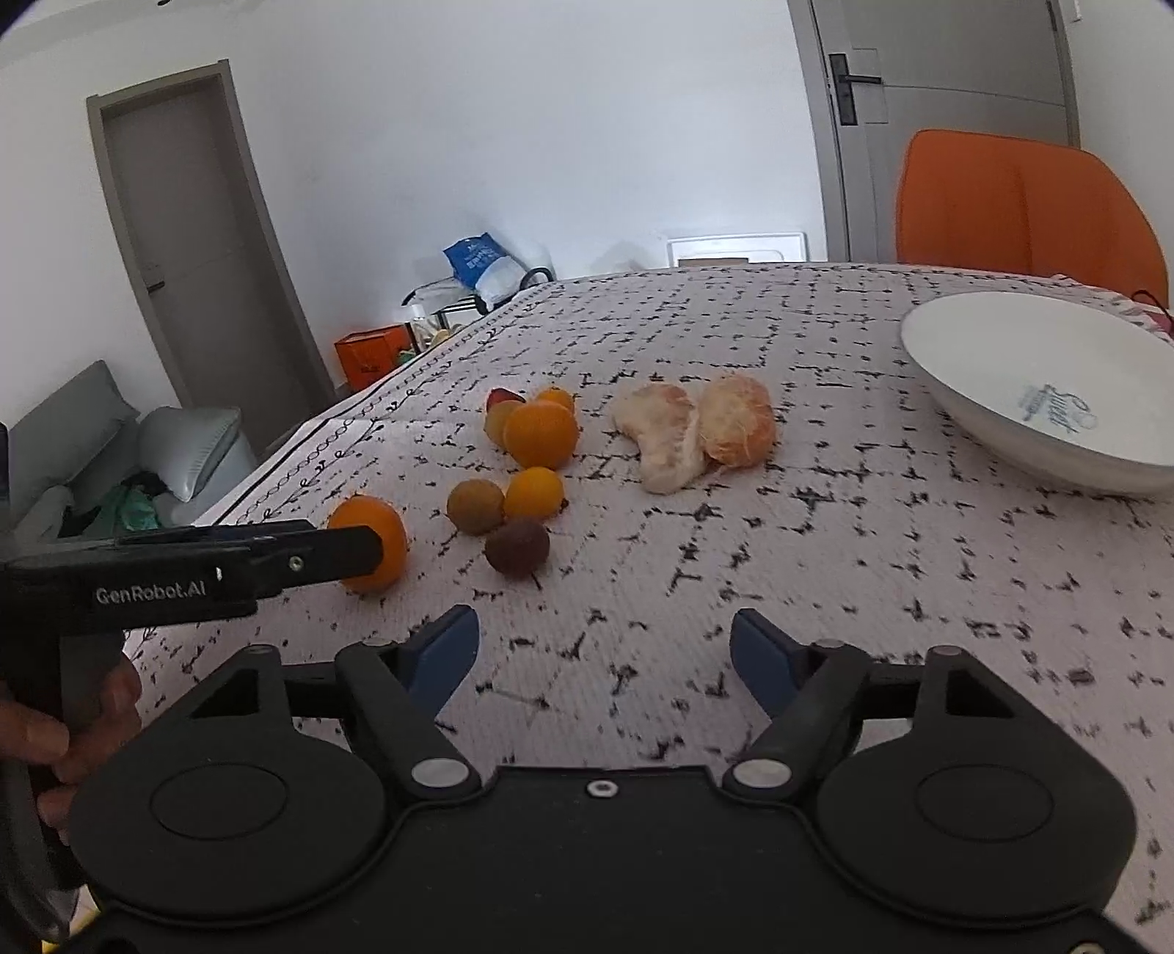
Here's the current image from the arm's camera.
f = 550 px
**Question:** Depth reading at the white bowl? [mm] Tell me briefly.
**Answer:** Roughly 241 mm from the viewpoint.

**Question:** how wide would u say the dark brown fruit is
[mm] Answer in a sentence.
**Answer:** I'd say 26 mm.

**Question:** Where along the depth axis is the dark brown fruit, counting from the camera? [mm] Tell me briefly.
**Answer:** Looks like 211 mm.

